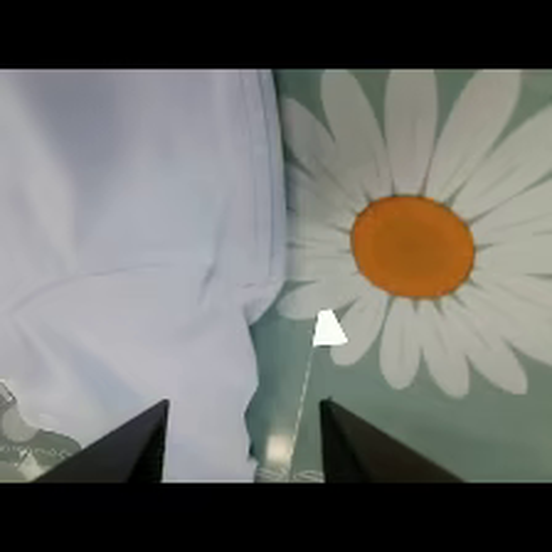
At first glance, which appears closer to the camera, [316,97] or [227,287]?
[316,97]

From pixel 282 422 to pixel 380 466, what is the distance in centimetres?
12.4

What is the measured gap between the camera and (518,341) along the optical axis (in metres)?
0.175

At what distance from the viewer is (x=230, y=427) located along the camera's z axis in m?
0.283

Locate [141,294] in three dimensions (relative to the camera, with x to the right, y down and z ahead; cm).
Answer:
(-4.5, -0.6, 25.7)

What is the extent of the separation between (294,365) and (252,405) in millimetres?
43

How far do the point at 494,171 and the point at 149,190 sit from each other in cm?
12.2

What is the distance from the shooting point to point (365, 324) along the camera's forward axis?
0.201 meters

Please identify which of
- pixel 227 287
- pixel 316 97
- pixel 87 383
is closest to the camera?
pixel 316 97

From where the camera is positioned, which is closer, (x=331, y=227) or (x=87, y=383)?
(x=331, y=227)

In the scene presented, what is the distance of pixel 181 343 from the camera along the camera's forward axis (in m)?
0.263

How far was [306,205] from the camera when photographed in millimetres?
184

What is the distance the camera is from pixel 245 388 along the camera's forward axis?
258mm

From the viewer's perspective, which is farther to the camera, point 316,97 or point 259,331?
point 259,331

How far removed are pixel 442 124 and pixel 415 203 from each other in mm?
24

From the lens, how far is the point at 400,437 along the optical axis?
0.747ft

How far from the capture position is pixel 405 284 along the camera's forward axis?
0.600ft

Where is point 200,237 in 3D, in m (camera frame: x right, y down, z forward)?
(-0.015, -0.027, 0.218)

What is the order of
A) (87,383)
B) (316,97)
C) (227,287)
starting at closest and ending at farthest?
1. (316,97)
2. (227,287)
3. (87,383)

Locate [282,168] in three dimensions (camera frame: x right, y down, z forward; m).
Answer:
(0.014, -0.045, 0.181)

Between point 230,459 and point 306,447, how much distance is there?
0.169ft

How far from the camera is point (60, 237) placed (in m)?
0.259

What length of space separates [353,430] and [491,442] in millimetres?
71
